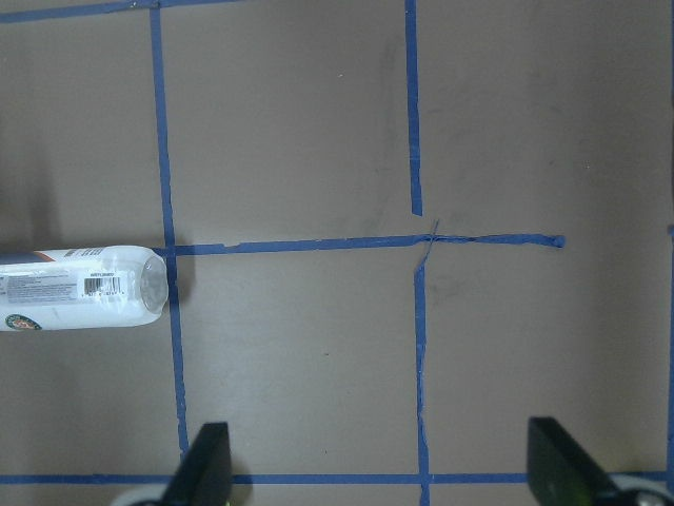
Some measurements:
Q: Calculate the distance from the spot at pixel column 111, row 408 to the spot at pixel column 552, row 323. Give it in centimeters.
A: 44.6 cm
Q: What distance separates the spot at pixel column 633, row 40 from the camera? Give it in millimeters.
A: 434 mm
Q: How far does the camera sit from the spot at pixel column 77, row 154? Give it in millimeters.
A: 483 mm
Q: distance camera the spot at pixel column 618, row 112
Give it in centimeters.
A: 44.0 cm
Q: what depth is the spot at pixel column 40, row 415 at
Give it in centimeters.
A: 50.8 cm
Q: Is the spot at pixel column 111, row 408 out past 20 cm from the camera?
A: Yes
